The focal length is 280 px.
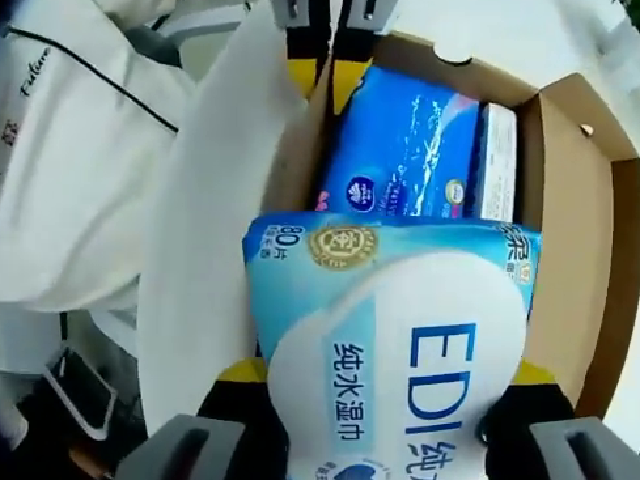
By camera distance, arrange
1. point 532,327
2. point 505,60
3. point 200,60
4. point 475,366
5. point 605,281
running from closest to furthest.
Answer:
1. point 475,366
2. point 532,327
3. point 605,281
4. point 505,60
5. point 200,60

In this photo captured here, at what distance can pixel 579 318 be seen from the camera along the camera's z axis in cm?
14.5

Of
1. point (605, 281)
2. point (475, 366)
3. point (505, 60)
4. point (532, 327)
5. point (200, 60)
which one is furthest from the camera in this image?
point (200, 60)

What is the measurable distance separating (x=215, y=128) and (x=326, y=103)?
11.9 centimetres

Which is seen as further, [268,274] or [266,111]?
[266,111]

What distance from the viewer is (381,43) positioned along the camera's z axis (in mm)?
150

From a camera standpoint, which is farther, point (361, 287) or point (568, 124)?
point (568, 124)

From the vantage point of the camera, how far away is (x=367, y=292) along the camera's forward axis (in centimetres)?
6.5

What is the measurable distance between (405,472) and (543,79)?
43.8 cm

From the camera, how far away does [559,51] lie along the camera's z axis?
9.39 inches

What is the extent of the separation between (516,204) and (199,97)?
0.979 ft

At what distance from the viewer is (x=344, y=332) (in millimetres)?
65

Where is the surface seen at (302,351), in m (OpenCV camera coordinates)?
(-0.005, 0.028, 0.067)

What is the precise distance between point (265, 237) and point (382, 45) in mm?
159

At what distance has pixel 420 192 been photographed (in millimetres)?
162

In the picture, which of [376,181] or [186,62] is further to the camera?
[186,62]

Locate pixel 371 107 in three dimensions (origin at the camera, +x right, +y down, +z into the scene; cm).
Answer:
(3.1, -8.9, 16.9)

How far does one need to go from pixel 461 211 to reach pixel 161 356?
28.9 cm

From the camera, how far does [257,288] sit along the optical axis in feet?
0.254

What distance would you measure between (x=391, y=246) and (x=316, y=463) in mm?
70

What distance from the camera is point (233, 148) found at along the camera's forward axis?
229 mm

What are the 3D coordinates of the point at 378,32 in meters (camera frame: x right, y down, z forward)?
(0.027, -0.121, 0.124)

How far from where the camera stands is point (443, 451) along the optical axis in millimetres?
59
